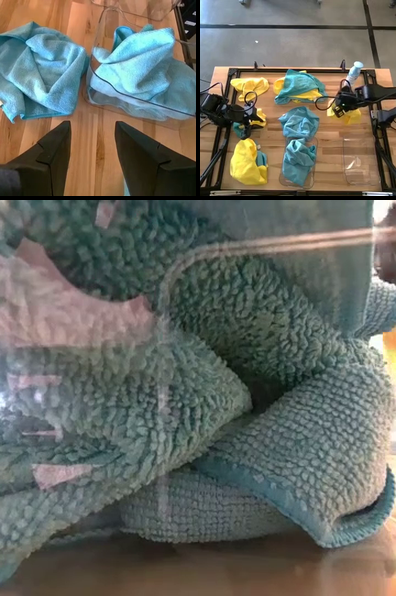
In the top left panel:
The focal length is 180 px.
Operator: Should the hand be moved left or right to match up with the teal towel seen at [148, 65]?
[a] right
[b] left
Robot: a
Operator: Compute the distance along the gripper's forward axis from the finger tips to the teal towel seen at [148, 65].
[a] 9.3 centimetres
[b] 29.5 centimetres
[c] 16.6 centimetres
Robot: c
